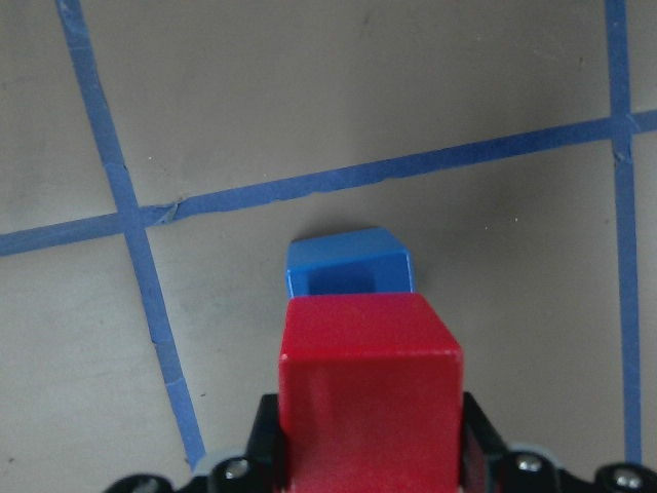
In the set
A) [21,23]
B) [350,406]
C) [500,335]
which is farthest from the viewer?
[500,335]

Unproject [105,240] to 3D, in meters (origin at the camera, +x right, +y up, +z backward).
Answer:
(-0.107, 0.001, -0.222)

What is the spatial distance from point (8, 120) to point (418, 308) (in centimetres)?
19.4

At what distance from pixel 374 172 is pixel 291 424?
0.429 feet

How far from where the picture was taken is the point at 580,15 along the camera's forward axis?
0.704 feet

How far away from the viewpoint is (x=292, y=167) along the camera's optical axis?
221 mm

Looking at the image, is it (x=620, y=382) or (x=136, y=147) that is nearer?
(x=136, y=147)

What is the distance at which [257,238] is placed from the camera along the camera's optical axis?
0.23m

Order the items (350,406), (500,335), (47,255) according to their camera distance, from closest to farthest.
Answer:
(350,406) < (47,255) < (500,335)

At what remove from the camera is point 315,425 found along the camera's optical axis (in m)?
0.12

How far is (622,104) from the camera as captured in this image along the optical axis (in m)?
0.22

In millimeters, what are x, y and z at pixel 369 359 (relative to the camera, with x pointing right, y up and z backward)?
(9, -30, -122)

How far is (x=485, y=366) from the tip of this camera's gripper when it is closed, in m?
0.11

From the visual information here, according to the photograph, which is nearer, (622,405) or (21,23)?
(21,23)

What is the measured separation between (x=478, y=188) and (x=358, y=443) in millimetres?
144

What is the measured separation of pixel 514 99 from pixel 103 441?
0.871 feet

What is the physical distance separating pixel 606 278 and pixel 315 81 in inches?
6.94

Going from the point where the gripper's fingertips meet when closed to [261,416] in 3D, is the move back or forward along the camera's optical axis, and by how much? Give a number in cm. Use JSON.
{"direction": "back", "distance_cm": 2.1}

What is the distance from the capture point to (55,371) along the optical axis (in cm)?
23.4

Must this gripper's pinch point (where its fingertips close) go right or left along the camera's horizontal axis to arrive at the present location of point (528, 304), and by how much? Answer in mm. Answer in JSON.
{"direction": "right", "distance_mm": 88}

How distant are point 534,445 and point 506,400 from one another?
3.4 cm

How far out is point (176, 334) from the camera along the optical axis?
0.23 m

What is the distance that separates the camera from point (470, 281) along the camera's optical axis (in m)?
0.24

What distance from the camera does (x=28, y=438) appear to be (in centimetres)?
24.1

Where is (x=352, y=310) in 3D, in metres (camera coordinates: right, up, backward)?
(0.006, -0.022, -0.151)

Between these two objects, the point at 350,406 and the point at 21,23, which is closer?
the point at 350,406

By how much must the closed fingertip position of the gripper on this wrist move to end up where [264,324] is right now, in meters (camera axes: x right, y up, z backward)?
(-0.046, 0.020, -0.076)
